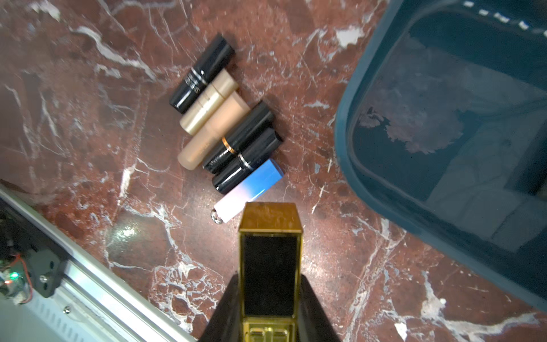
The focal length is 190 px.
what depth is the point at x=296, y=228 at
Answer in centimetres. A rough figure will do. 7 centimetres.
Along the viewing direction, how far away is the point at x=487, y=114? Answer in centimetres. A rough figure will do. 14 centimetres.
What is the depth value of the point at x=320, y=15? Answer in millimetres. 165 millimetres.
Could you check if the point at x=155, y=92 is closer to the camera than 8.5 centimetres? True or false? False.
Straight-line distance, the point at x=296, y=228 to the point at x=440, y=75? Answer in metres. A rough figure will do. 0.17 metres.
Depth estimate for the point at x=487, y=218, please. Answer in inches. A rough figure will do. 6 inches.
